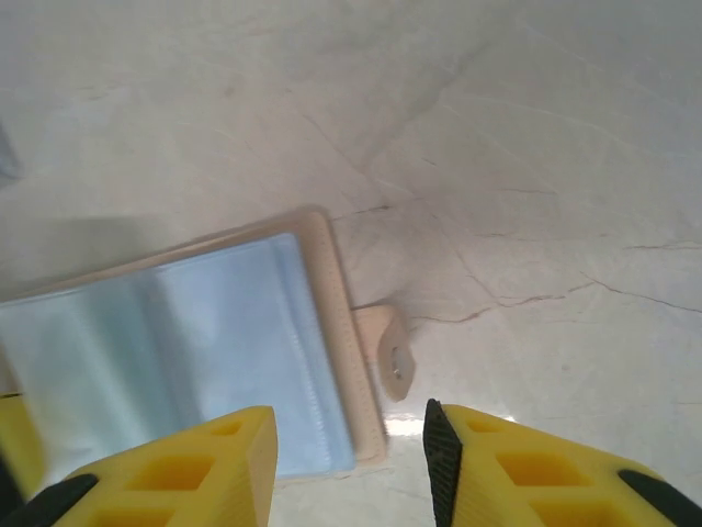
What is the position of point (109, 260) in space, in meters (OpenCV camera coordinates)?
(-0.101, -0.002, 0.183)

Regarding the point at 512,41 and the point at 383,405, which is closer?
the point at 512,41

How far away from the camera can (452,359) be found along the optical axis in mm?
169

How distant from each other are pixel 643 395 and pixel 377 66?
6.25 inches

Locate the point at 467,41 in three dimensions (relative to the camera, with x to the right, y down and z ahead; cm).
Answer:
(4.4, -8.0, 15.4)

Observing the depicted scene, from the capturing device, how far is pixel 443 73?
0.512 ft

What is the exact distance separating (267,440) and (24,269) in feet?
0.549

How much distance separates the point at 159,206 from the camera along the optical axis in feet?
0.581

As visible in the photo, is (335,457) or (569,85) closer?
(569,85)

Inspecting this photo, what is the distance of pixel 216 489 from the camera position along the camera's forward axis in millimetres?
60

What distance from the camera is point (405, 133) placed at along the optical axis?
6.32 inches

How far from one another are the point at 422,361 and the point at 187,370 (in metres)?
0.096

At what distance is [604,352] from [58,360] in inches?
8.82

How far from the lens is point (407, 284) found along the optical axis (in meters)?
0.168

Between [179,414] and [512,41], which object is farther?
[179,414]

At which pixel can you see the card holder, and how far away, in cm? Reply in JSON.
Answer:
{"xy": [219, 340], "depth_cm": 17.2}

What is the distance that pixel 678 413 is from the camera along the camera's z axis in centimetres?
16.0

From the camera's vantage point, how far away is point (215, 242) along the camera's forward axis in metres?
0.176
